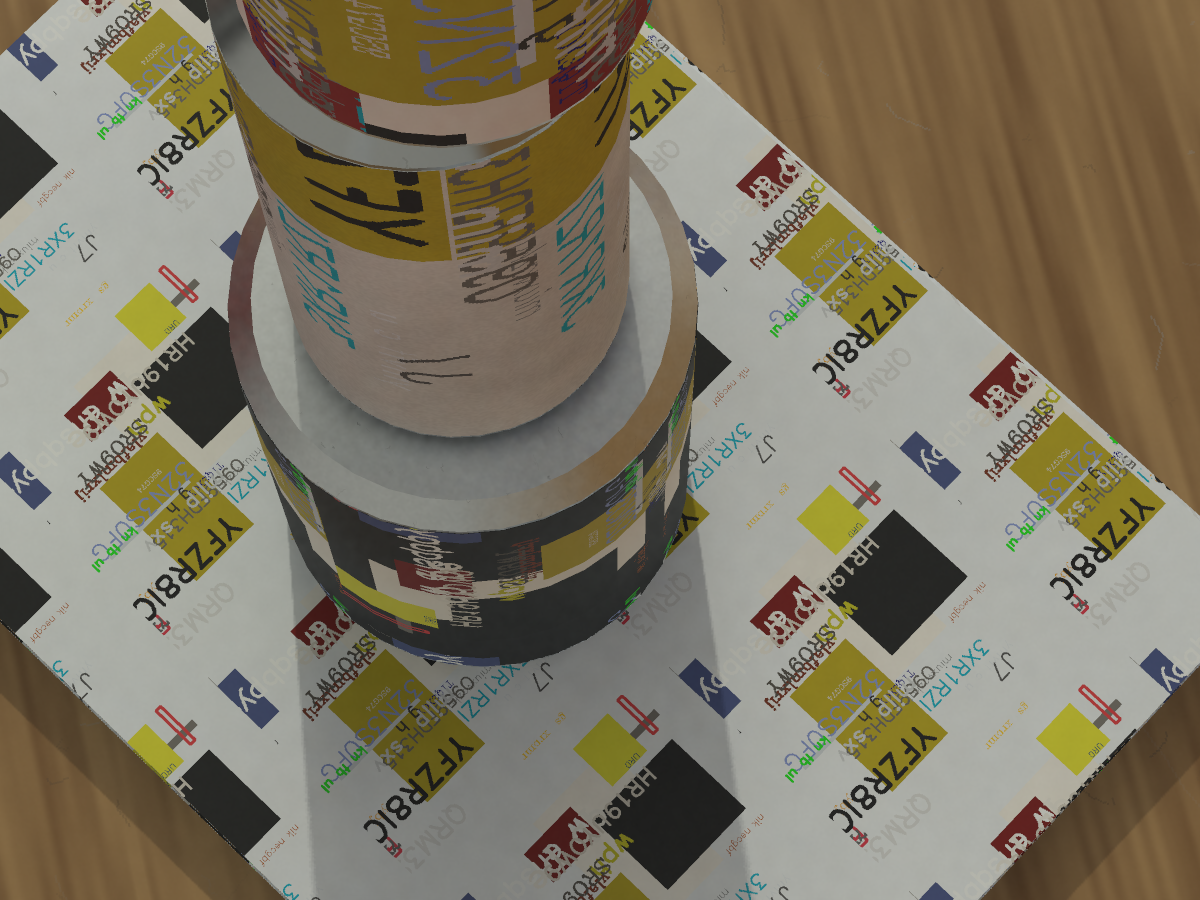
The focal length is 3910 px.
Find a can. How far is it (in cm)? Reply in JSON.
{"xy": [441, 250], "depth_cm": 51.1}
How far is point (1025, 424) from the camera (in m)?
0.72
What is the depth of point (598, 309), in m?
0.58
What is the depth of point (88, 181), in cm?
73.2
